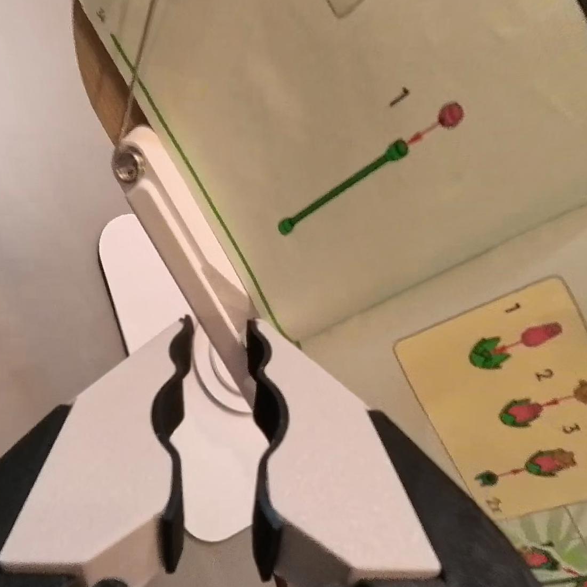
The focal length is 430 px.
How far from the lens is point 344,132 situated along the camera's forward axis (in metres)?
0.138

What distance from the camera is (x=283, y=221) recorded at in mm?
146

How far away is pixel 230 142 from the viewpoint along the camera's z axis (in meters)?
0.146

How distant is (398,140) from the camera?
0.134 meters

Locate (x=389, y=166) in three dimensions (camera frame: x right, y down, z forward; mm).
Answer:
(25, -34, 136)

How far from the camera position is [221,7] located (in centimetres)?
13.7

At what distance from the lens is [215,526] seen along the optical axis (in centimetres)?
25.2

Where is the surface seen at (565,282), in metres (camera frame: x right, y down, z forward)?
(0.067, -0.001, 0.126)

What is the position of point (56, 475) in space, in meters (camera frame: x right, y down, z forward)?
(-0.043, 0.033, 0.067)

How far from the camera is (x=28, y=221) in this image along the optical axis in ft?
0.803

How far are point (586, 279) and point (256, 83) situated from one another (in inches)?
4.14

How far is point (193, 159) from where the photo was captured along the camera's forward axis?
0.148m

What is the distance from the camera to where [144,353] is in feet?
0.347
